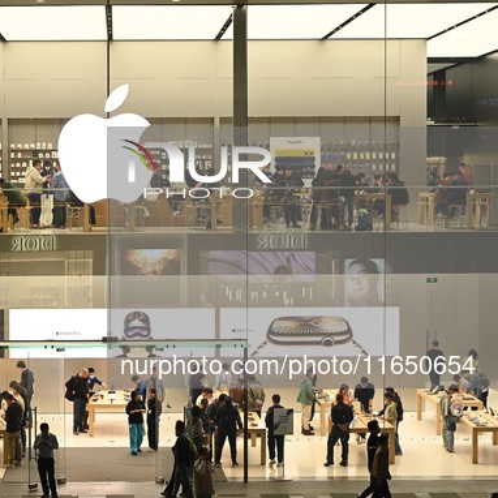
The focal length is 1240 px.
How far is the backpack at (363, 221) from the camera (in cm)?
1829.7
